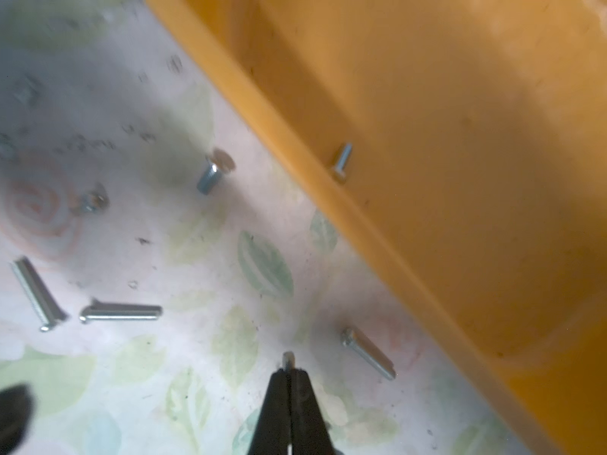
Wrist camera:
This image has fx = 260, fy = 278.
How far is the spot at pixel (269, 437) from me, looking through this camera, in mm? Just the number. 62
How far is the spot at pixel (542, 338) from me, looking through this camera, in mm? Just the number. 139
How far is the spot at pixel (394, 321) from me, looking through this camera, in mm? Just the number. 130
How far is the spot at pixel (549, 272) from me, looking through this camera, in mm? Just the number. 137
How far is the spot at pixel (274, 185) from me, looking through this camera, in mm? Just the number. 117
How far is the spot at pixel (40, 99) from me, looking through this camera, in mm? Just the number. 100
